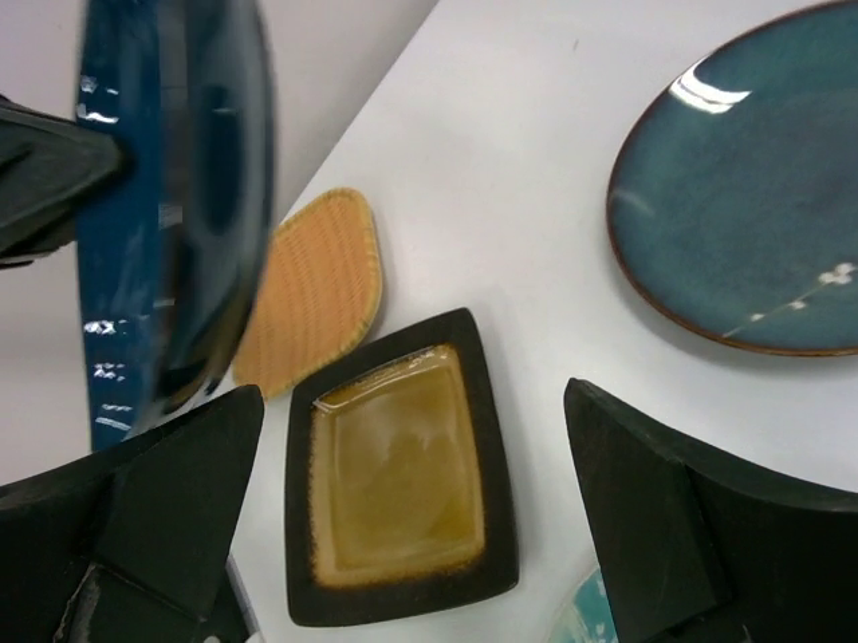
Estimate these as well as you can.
- Which side of the image should the teal plate at (751, 216) move toward to become horizontally centred?
= left
- In camera terms, the target is the tan-orange plate at (315, 287): what left/right, up/down and forward/back move should the teal plate at (751, 216) make to get there? (Unit: inches) Count right and up and forward as positive.
= [-11.8, -1.0, 8.7]
- So if the teal plate at (751, 216) were to go to where the square mustard plate at (396, 497) is, what's that move in the camera's left/right, up/down and forward/back? (Unit: inches) Use signs: + is right and up and forward.
= [-8.3, -7.4, 3.1]
